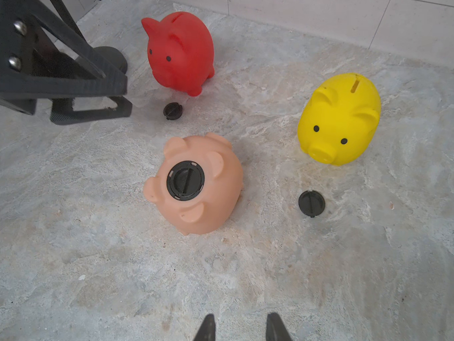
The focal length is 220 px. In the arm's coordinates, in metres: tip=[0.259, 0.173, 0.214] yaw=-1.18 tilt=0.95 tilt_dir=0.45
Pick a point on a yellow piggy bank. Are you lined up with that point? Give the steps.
Yellow piggy bank: at (341, 114)
Where the gripper would land if lowered straight down: (252, 322)
Offset right in the picture ≈ 0.112 m
Offset up in the picture ≈ 0.208 m
Picture right, in the arm's axes = (cos(yaw), sin(yaw)) = (cos(-1.18), sin(-1.18)) = (0.381, -0.925)
Picture up, in the arm's axes = (-sin(yaw), cos(yaw)) = (0.925, 0.381)
Move = offset right × picture right + offset up × picture up = 0.112 × (0.381, -0.925) + 0.208 × (0.925, 0.381) = (0.235, -0.024) m
Goal = tip + move = (0.259, 0.173) + (0.235, -0.024) = (0.494, 0.149) m
Length of the move = √(0.235² + (-0.024)²) = 0.236 m
Lined up (within 0.02 m)? 0.236 ≥ 0.02, so no
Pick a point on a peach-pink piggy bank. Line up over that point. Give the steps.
Peach-pink piggy bank: at (194, 190)
Where the gripper would land if lowered straight down: (252, 322)
Offset right in the picture ≈ -0.061 m
Offset up in the picture ≈ 0.118 m
Picture right, in the arm's axes = (cos(yaw), sin(yaw)) = (cos(-1.18), sin(-1.18)) = (0.381, -0.925)
Picture up, in the arm's axes = (-sin(yaw), cos(yaw)) = (0.925, 0.381)
Move = offset right × picture right + offset up × picture up = -0.061 × (0.381, -0.925) + 0.118 × (0.925, 0.381) = (0.086, 0.101) m
Goal = tip + move = (0.259, 0.173) + (0.086, 0.101) = (0.345, 0.274) m
Length of the move = √(0.086² + 0.101²) = 0.133 m
Lined up before moving (within 0.02 m)? 0.133 ≥ 0.02, so no
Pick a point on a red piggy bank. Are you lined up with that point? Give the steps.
Red piggy bank: at (180, 40)
Where the gripper would land if lowered straight down: (252, 322)
Offset right in the picture ≈ -0.105 m
Offset up in the picture ≈ 0.358 m
Picture right, in the arm's axes = (cos(yaw), sin(yaw)) = (cos(-1.18), sin(-1.18)) = (0.381, -0.925)
Picture up, in the arm's axes = (-sin(yaw), cos(yaw)) = (0.925, 0.381)
Move = offset right × picture right + offset up × picture up = -0.105 × (0.381, -0.925) + 0.358 × (0.925, 0.381) = (0.291, 0.234) m
Goal = tip + move = (0.259, 0.173) + (0.291, 0.234) = (0.550, 0.407) m
Length of the move = √(0.291² + 0.234²) = 0.373 m
Lined up (within 0.02 m)? 0.373 ≥ 0.02, so no
